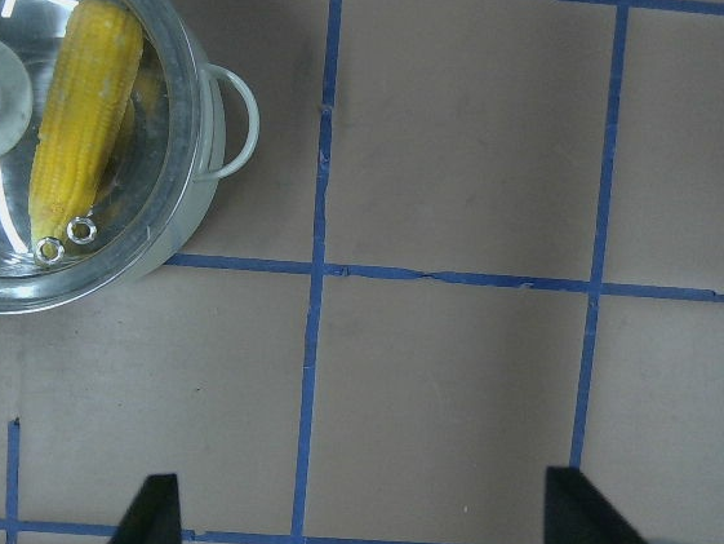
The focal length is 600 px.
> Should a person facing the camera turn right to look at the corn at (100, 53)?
yes
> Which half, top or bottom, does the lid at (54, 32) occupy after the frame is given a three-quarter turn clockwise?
bottom
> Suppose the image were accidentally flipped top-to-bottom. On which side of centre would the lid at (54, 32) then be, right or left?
left
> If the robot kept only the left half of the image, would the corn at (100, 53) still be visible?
yes
